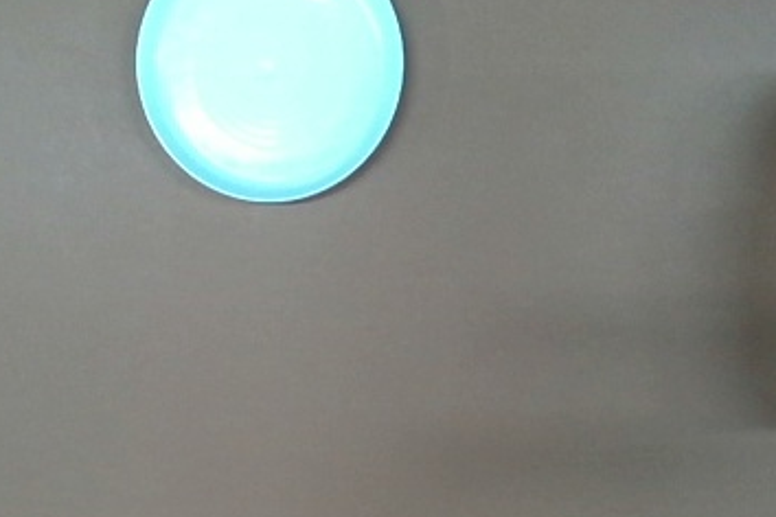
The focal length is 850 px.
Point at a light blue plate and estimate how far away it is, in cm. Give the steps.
Position in the image: (268, 55)
Edge pixels: (137, 62), (402, 62)
Span in pixels = 402 - 137 = 265 px
True span ~ 18.5 cm
Depth = focal length * true span / span in pixels = 850 * 18.5 / 265 = 59.3 cm
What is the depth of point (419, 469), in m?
0.65
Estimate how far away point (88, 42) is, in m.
0.61
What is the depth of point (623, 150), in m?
0.60
